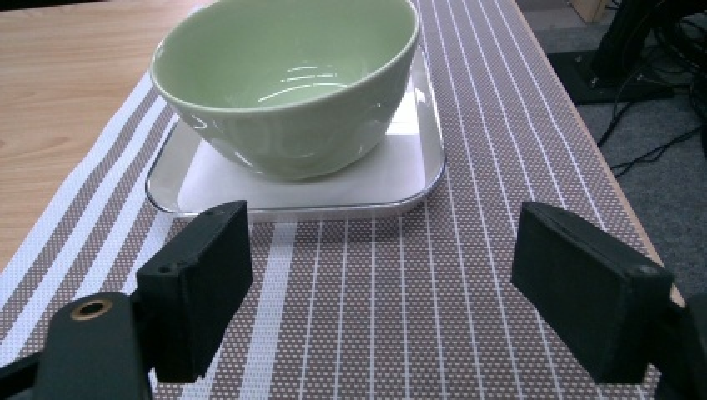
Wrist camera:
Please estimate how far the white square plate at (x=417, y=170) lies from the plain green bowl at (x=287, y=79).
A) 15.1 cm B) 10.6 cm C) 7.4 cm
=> B
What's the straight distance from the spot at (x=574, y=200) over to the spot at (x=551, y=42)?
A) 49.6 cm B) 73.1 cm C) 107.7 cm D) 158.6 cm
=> D
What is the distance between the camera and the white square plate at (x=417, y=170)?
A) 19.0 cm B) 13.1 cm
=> A
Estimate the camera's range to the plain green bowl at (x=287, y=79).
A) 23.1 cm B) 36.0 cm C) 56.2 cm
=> A
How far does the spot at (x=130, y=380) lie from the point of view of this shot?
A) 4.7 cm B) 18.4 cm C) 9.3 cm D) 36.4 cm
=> A
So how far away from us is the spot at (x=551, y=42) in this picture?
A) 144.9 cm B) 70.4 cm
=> A
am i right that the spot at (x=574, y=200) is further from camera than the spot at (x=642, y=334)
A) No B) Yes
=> B
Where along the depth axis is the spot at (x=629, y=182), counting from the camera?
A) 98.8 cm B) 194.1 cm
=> A
